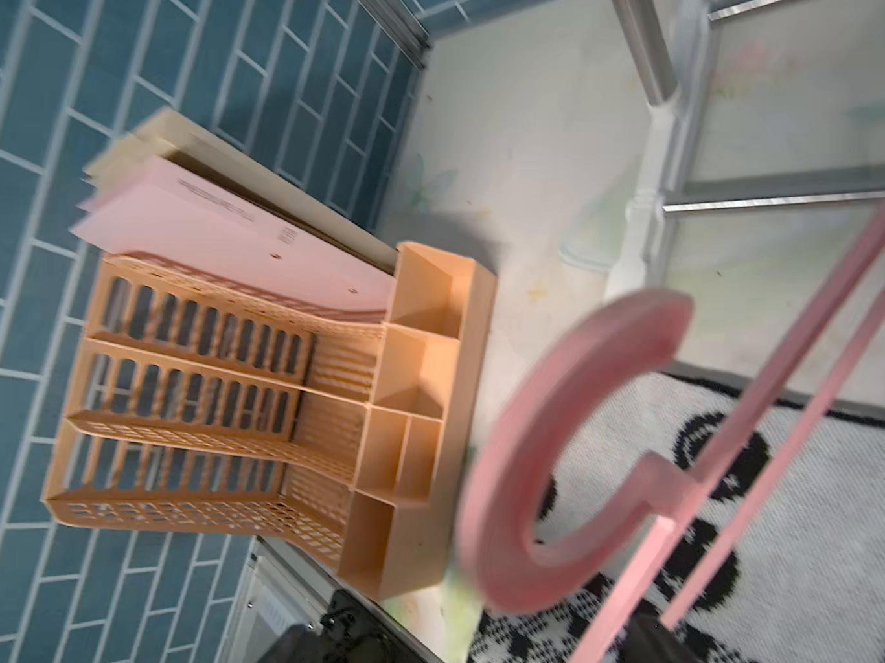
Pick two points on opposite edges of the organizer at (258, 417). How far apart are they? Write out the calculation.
Physical size ≈ 41.3 cm
Opposite edges: (80, 347), (466, 436)
Size in the image = √((466 - 80)² + (436 - 347)²) = 396 px
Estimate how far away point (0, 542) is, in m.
0.456
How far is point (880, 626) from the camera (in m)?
0.256
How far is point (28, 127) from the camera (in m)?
0.406
